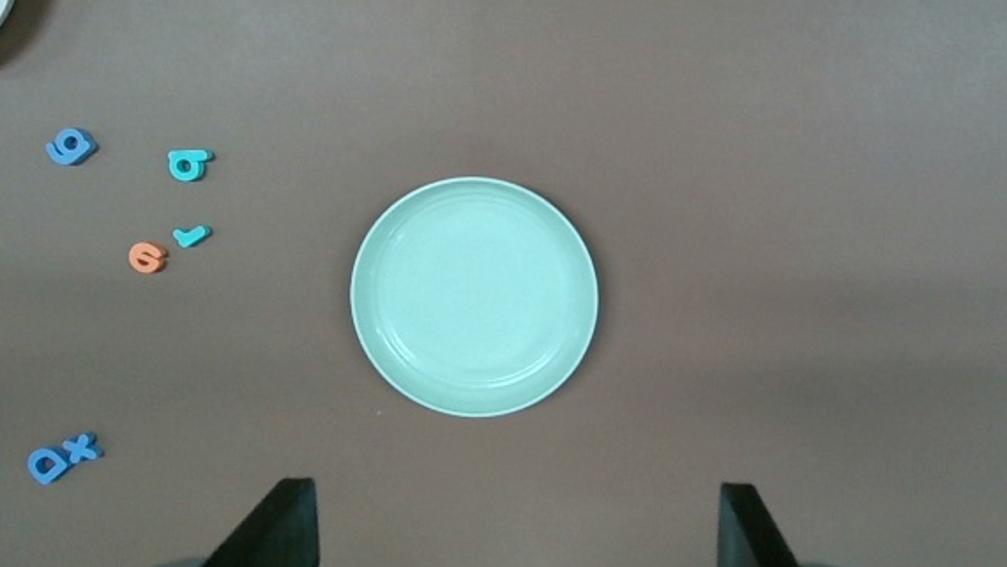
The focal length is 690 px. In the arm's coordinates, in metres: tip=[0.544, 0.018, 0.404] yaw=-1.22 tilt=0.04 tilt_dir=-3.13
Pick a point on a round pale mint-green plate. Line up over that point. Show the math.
Round pale mint-green plate: pixel (472, 287)
Where the gripper would land: (558, 247)
Offset right in the picture ≈ -0.072 m
Offset up in the picture ≈ -0.033 m
Picture right, in the arm's axes = (cos(yaw), sin(yaw)) = (cos(-1.22), sin(-1.22)) = (0.344, -0.939)
Picture up, in the arm's axes = (-sin(yaw), cos(yaw)) = (0.939, 0.344)
Move = offset right × picture right + offset up × picture up = -0.072 × (0.344, -0.939) + (-0.033) × (0.939, 0.344) = (-0.056, 0.056) m
Target = tip + move = (0.544, 0.018) + (-0.056, 0.056) = (0.488, 0.074) m
Distance to move = √((-0.056)² + 0.056²) = 0.079 m
Already lined up (within 0.02 m)? 0.079 ≥ 0.02, so no
